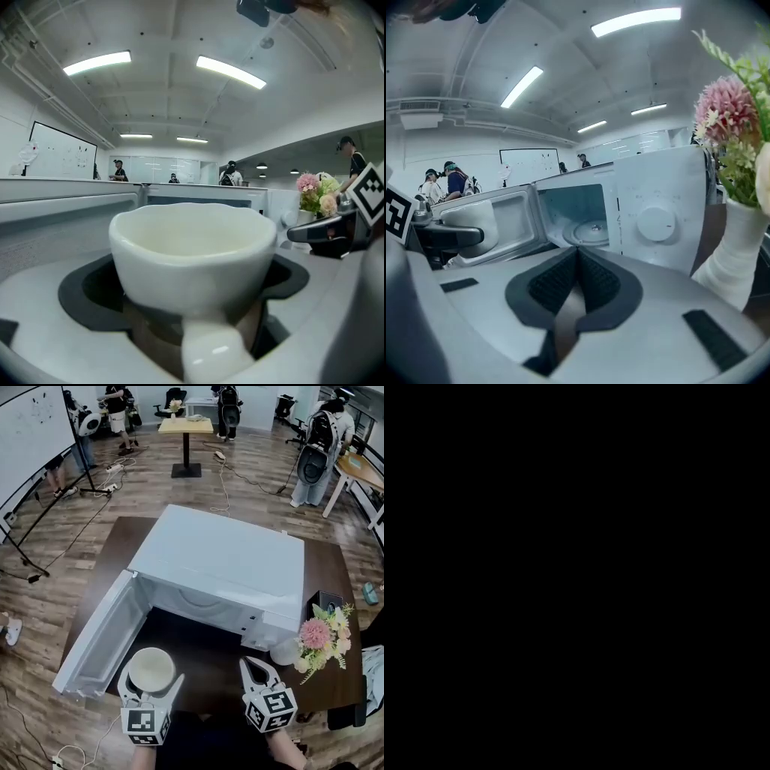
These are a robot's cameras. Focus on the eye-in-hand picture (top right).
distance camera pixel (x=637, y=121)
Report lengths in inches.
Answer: The depth is 147.1 inches.
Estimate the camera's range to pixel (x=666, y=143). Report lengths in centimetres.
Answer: 337.1 centimetres from the camera.
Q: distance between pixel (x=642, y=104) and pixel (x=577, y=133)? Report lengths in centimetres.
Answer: Best guess: 315.5 centimetres.
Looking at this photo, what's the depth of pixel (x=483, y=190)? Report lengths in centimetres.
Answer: Estimated at 240.3 centimetres.
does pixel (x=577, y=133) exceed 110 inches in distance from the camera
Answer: Yes.
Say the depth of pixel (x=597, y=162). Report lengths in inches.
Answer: Estimated at 196.3 inches.
